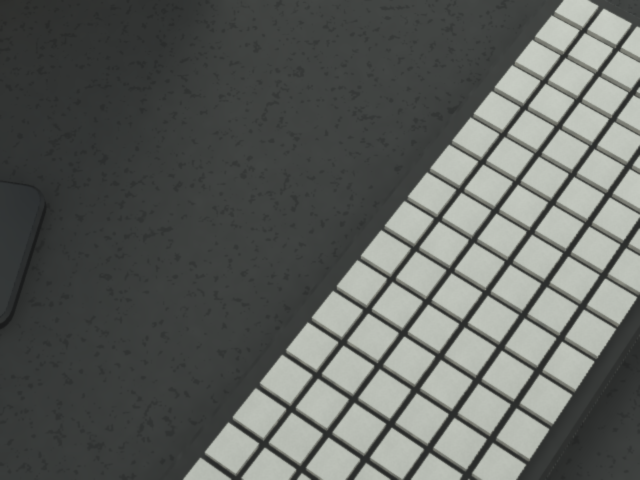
Question: What distance is pixel [455, 426] from the camera at? Reply in plain English.
Answer: 21.5 inches.

Question: Pixel [585, 356] or pixel [42, 67], which one's closer? Reply in plain English.
Answer: Pixel [585, 356] is nearer.

Question: Let me know the depth of pixel [54, 428]. Reply in plain English.
Answer: Estimated at 22.1 inches.

Question: what's the real distance pixel [54, 428] to pixel [585, 356]
Reply in plain English.
Answer: Best guess: 9.1 inches.

Question: Looking at this photo, is pixel [369, 76] or pixel [440, 422] farther from where the picture was taken? Reply in plain English.
Answer: Pixel [369, 76] is more distant.

Question: Camera distance of pixel [129, 191]? Reply in plain English.
Answer: Depth: 24.4 inches.

